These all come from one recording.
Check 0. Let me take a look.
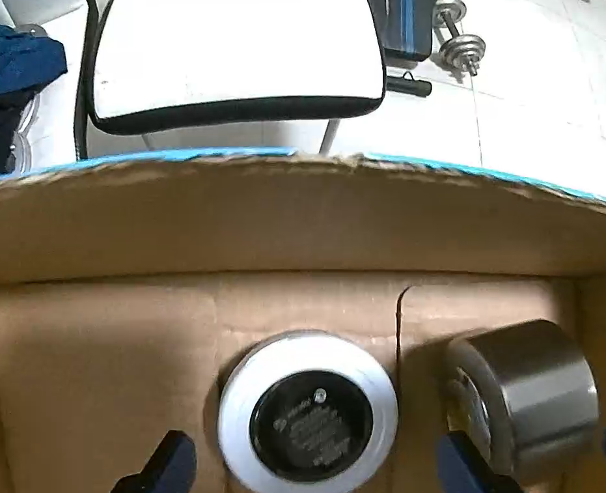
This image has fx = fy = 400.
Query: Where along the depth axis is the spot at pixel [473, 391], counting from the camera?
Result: ~14.4 cm
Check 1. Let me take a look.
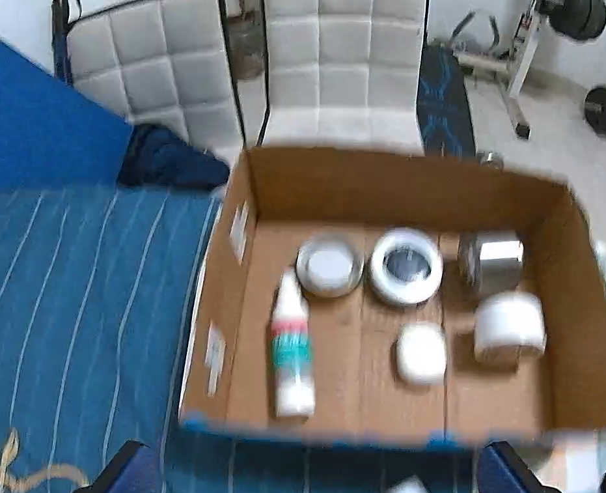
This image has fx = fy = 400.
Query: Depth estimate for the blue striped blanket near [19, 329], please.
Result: ~37.5 cm
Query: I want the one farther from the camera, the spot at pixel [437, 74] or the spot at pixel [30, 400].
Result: the spot at pixel [437, 74]
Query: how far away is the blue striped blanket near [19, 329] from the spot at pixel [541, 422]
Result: ~57.7 cm
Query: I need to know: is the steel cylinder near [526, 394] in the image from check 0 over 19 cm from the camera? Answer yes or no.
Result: no
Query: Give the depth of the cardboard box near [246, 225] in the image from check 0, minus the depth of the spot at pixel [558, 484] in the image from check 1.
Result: -14.5 cm
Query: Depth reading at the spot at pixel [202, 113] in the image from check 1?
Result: ~90.8 cm
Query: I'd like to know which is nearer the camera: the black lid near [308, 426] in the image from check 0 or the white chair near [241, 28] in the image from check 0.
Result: the black lid
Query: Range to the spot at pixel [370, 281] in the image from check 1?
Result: ~40.1 cm
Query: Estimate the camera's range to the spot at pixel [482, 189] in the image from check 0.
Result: ~10.1 cm
